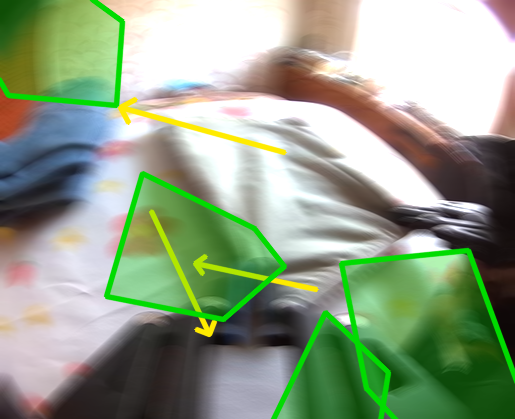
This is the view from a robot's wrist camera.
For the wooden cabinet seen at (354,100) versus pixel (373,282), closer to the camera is pixel (373,282).
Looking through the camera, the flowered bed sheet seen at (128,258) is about 12 cm away.
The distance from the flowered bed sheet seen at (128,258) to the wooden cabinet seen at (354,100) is 160 cm.
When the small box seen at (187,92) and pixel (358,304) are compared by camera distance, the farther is the small box seen at (187,92).
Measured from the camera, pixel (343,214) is 17 cm away.
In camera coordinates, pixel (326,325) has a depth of 7 cm.
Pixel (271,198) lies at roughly 17 cm from the camera.
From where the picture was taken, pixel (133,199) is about 16 cm away.
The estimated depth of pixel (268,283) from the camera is 9 cm.
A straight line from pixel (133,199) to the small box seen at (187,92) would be 175 cm long.
